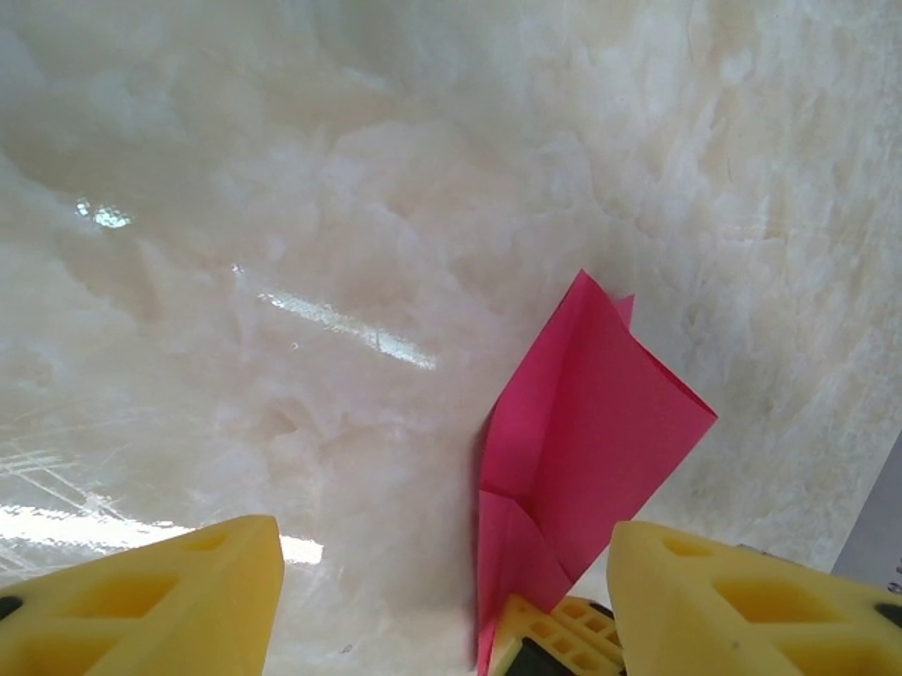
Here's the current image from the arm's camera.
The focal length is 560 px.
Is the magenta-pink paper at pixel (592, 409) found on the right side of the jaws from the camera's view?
Yes.
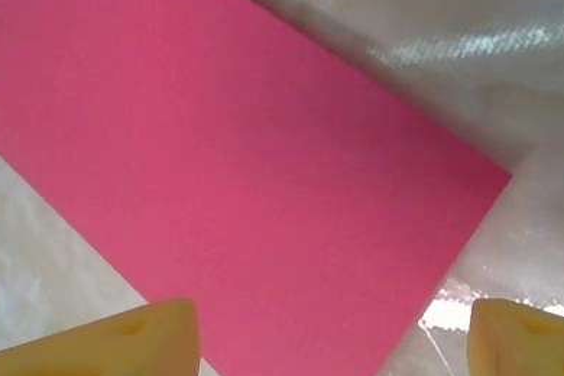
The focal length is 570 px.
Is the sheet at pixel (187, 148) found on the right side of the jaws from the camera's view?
No.
